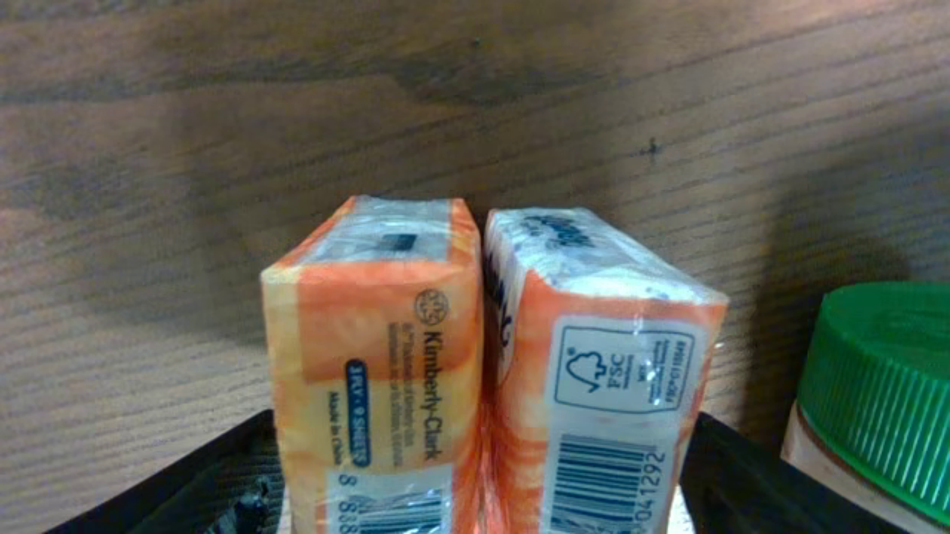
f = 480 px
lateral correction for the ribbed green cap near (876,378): Right.
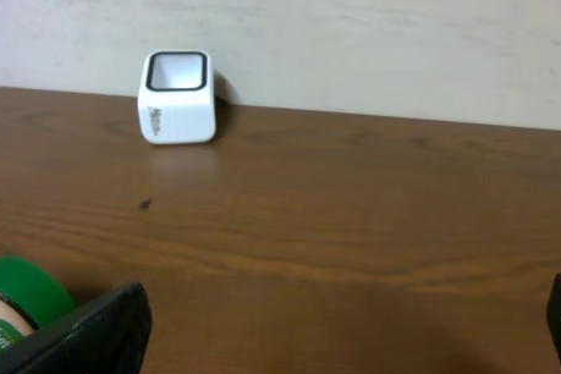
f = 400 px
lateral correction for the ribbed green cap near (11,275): Left.
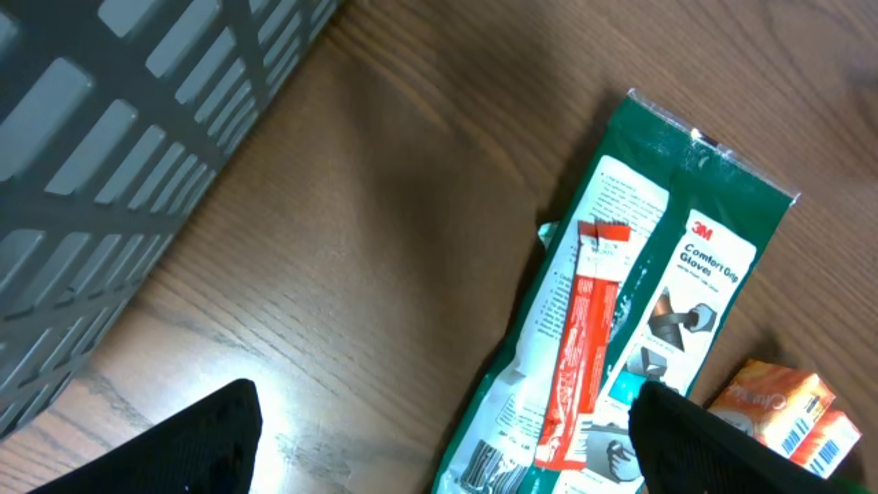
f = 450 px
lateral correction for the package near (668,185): Right.
